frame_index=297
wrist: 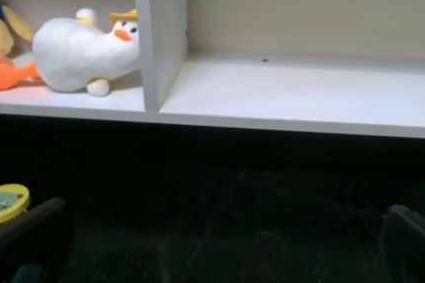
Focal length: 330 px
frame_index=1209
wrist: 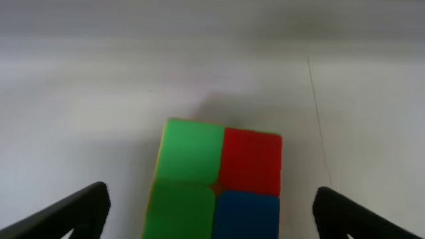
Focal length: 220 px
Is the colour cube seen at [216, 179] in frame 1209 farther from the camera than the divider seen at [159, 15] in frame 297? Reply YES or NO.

NO

